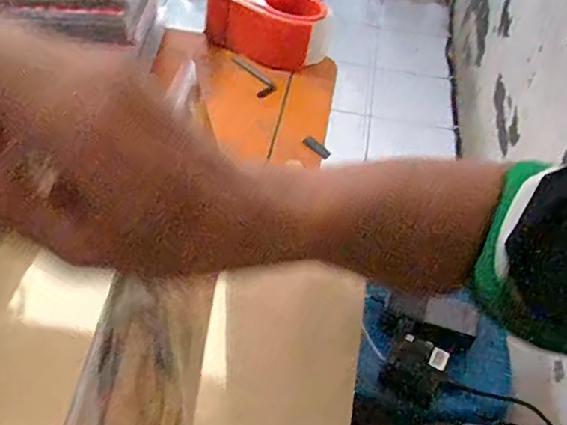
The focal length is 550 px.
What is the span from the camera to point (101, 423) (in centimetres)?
22.6

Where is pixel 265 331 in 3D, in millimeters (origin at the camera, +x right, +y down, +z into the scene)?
(-12, 84, 396)

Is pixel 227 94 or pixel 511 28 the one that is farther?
pixel 511 28

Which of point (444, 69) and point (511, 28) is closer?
point (511, 28)

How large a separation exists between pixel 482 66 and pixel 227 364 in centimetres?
150.3

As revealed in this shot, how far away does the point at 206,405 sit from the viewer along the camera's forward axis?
14.56 inches

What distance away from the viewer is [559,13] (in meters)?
1.037

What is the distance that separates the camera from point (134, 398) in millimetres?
261

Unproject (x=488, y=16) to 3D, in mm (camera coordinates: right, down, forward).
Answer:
(705, -672, 1858)

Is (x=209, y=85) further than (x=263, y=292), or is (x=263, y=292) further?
(x=209, y=85)

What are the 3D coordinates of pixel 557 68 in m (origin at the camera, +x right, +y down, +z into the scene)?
(0.578, -0.303, 1.144)

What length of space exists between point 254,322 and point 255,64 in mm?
333

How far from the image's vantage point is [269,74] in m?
0.615

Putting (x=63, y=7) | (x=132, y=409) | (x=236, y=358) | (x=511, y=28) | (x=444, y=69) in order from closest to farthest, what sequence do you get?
(x=132, y=409) < (x=236, y=358) < (x=63, y=7) < (x=511, y=28) < (x=444, y=69)

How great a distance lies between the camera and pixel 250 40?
62.6 centimetres

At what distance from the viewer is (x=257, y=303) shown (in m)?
0.395

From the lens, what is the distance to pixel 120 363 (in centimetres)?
25.1

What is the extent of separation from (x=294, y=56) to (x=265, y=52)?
0.128 feet

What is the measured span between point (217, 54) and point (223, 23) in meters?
0.039

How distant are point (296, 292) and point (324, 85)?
1.029ft

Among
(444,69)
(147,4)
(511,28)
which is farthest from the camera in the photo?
(444,69)

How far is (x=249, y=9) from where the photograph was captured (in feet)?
1.982
